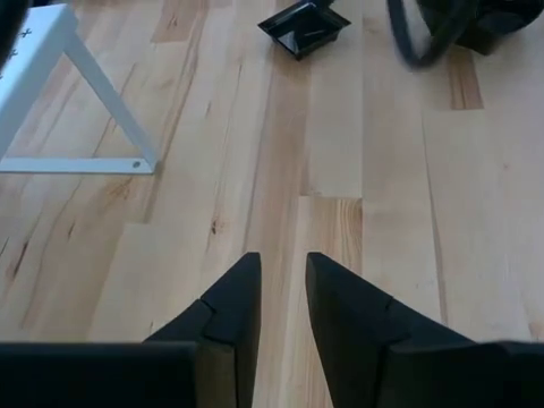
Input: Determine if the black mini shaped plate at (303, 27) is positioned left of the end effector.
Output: Nope.
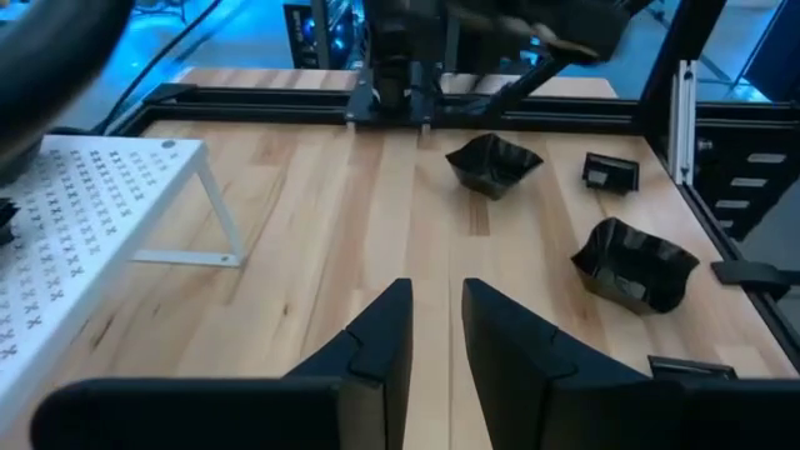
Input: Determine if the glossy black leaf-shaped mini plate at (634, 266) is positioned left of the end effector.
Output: Nope.
